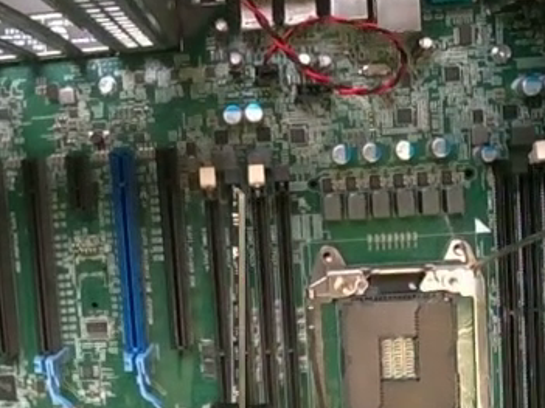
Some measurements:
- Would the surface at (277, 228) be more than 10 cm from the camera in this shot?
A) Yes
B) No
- A
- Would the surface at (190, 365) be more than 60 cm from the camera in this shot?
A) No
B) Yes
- A
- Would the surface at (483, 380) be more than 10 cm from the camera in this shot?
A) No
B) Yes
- B
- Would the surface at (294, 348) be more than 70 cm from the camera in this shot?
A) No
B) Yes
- A
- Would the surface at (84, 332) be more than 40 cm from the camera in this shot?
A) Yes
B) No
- B
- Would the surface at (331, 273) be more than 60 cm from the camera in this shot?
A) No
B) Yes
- A
